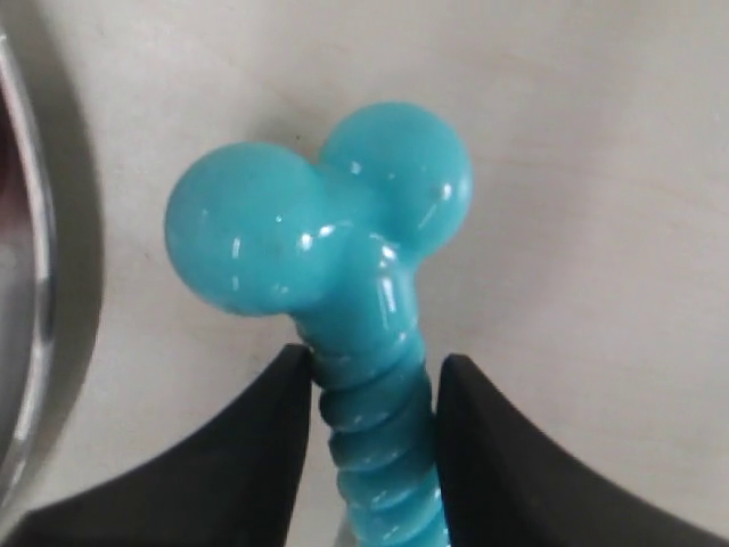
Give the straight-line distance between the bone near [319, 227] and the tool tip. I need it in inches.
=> 1.7 in.
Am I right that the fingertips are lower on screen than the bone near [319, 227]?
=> Yes.
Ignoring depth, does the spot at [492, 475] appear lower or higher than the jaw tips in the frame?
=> Lower.
